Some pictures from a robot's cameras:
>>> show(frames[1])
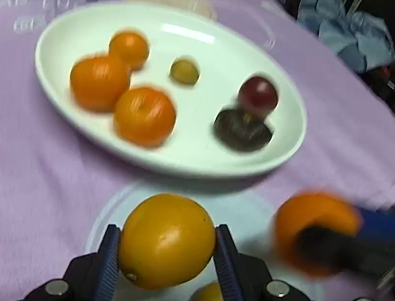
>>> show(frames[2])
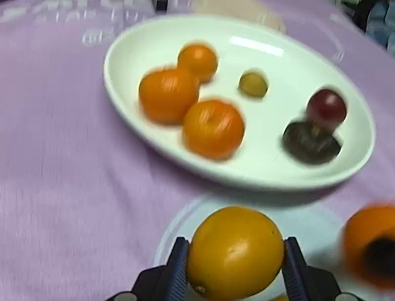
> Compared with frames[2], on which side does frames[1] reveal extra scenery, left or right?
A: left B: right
B
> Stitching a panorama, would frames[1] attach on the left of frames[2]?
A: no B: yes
A
